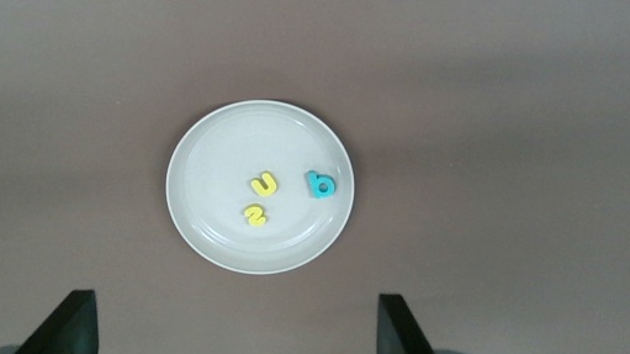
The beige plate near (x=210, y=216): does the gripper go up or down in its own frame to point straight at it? Down
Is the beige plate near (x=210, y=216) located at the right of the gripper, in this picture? No
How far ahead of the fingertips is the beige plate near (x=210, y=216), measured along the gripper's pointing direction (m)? 0.362 m
